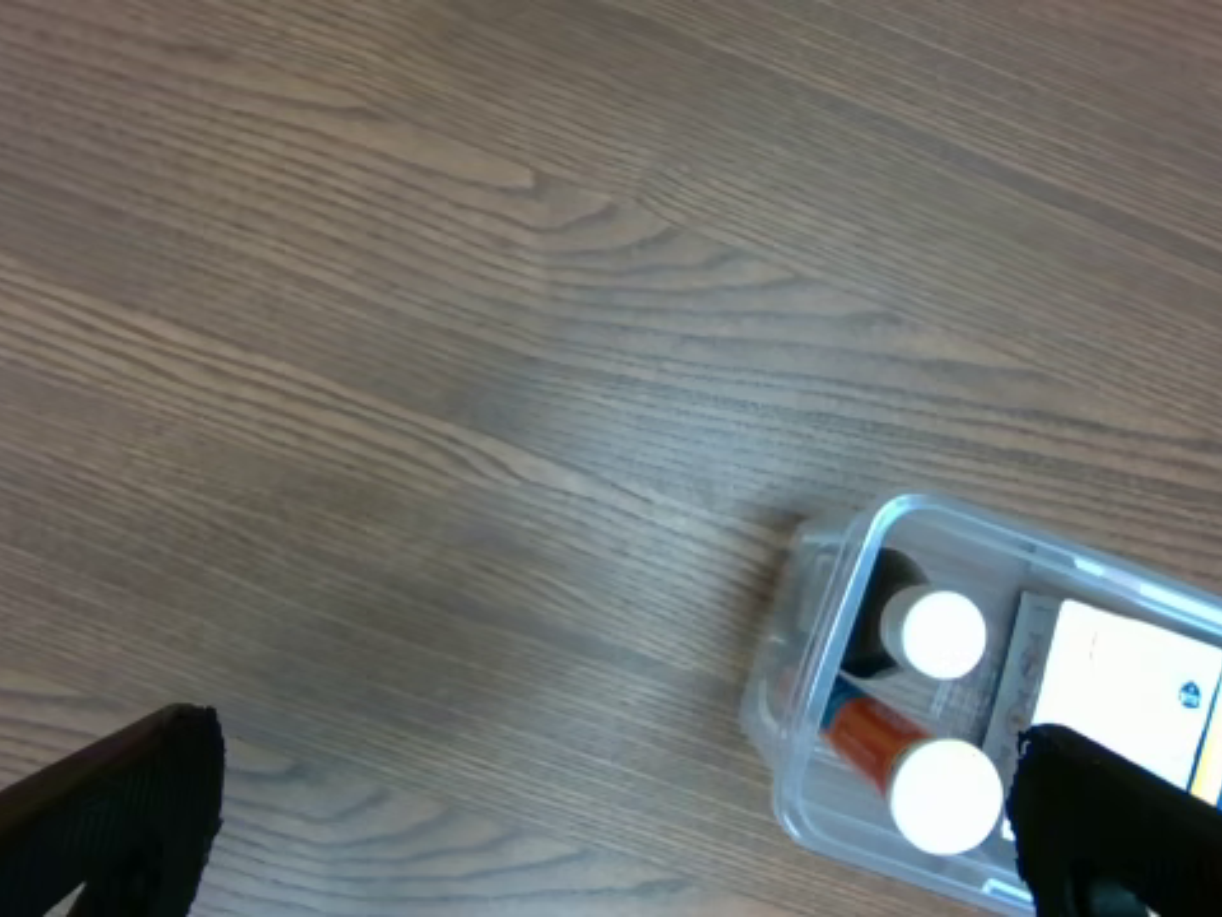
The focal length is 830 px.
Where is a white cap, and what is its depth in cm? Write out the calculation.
Position in the image: (948, 793)
Edge pixels: (945, 739), (945, 854)
Size in pixels = 854 - 739 = 115 px
True size ≈ 3.4 cm
Depth = focal length × true size / size in pixels = 830 × 3.4 / 115 = 24.5 cm
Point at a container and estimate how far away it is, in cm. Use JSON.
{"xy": [846, 829], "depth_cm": 33.1}
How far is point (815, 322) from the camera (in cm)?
39.3
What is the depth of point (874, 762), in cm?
27.7
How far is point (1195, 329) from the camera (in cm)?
41.7
